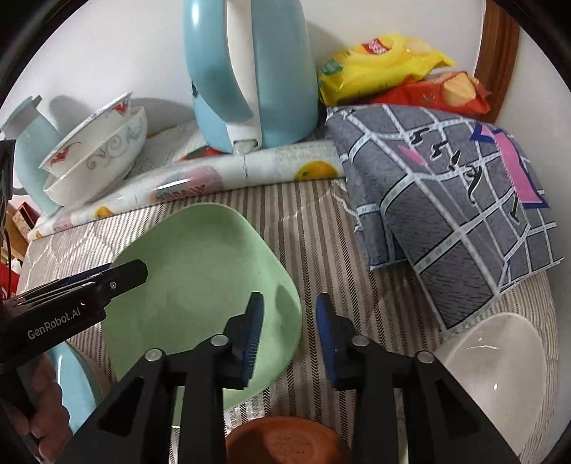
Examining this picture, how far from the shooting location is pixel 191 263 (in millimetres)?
160

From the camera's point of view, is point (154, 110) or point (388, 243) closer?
point (388, 243)

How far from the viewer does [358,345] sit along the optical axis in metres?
0.071

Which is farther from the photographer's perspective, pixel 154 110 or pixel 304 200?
pixel 154 110

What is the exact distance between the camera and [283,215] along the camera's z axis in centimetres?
18.3

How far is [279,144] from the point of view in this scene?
0.661 feet

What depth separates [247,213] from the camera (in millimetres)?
187

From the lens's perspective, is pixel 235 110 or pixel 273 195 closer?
pixel 235 110

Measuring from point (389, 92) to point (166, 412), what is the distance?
12.46 inches

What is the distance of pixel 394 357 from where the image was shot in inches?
2.48

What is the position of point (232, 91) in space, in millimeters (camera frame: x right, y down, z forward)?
(-39, -103, 119)

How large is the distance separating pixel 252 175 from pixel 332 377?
164 mm

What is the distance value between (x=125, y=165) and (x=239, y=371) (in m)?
0.278

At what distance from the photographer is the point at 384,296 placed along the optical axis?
0.143 m

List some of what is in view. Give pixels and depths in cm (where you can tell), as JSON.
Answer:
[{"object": "green plate", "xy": [200, 278], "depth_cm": 15.6}, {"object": "brown dish", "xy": [285, 443]}, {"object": "white bowl", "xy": [499, 364]}, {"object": "blue plate", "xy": [75, 386]}, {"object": "grey checked cloth", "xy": [445, 200], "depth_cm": 10.9}, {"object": "light blue jug", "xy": [28, 143]}]

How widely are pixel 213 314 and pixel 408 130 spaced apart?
0.205 meters

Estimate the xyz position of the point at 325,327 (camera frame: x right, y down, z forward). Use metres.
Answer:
(0.015, 0.036, 0.088)

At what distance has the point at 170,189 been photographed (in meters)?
0.183
